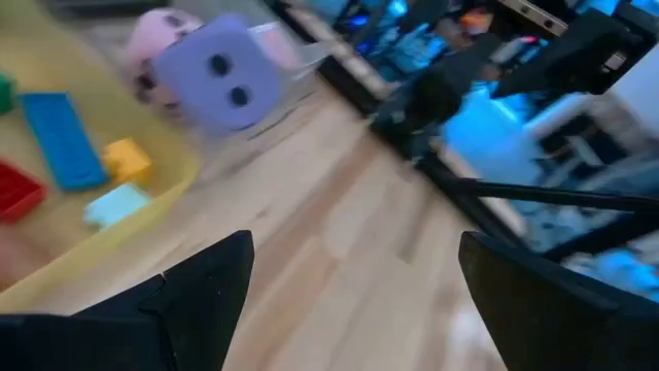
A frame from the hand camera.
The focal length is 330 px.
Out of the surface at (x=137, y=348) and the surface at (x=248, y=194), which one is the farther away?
surface at (x=248, y=194)
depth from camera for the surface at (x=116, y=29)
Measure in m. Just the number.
0.395
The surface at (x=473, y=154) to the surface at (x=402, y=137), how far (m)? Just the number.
2.541
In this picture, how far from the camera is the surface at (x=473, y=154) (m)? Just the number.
2.881
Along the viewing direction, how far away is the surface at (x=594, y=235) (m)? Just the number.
0.542
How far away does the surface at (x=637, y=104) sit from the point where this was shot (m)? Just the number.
3.369
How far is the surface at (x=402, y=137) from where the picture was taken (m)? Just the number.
0.599
